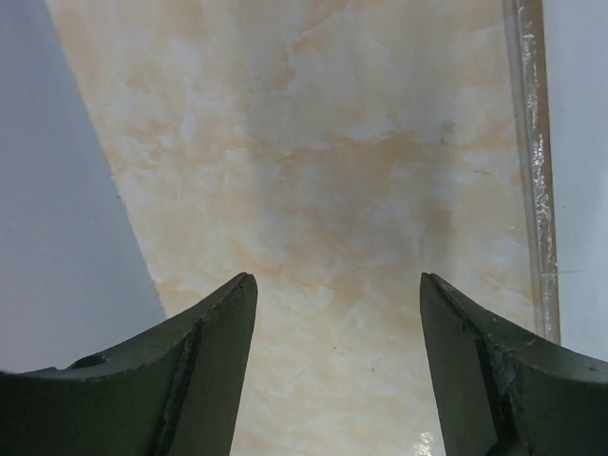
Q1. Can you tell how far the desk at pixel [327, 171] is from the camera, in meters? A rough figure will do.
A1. 0.15 meters

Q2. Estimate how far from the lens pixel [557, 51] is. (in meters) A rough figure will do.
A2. 0.11 meters

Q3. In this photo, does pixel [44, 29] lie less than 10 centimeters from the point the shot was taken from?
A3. no

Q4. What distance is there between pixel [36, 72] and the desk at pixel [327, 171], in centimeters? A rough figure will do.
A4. 15 centimeters

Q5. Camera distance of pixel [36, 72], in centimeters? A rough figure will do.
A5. 20 centimeters

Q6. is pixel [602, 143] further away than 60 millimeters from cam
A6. yes

